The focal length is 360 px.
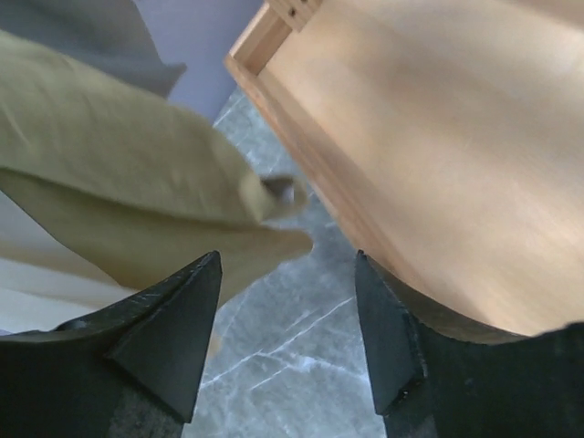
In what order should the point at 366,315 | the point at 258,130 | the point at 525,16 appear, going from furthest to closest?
the point at 258,130
the point at 525,16
the point at 366,315

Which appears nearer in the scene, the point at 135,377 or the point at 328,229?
the point at 135,377

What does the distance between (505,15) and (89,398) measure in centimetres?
37.1

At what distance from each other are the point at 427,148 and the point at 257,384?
0.917 feet

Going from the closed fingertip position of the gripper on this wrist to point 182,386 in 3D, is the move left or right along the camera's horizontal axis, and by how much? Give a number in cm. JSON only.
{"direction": "left", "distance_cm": 2.8}

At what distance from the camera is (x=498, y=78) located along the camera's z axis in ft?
0.934

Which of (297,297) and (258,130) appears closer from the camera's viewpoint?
(297,297)

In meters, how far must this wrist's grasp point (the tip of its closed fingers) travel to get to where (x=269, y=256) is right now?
0.091

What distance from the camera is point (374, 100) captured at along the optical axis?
0.362 metres

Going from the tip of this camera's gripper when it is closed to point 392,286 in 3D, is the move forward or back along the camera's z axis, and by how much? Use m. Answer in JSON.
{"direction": "back", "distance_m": 0.044}

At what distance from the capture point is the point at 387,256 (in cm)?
29.2

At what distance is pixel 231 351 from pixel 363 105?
0.992 feet

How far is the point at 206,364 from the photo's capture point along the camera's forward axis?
41.8 centimetres

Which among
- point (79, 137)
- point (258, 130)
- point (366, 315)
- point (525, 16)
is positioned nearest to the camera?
point (366, 315)

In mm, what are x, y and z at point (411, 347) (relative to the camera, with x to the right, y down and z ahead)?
(23, 27, 73)

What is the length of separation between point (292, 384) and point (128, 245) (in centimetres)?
22.6

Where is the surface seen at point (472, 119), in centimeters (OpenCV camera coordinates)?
(14.1, -8.0, 29.0)

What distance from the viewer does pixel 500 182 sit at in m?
0.262

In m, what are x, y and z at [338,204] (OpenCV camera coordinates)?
(0.033, -0.010, 0.301)

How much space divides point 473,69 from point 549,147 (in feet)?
0.320

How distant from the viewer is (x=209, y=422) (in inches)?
15.28

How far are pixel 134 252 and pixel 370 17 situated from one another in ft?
1.202

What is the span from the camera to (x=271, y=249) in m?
0.240

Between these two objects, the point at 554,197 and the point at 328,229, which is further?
the point at 328,229

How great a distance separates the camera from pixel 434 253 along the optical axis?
0.913 feet

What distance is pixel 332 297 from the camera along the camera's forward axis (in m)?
0.333

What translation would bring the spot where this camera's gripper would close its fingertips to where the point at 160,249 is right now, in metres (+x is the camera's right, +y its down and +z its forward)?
(-0.067, -0.001, 0.038)
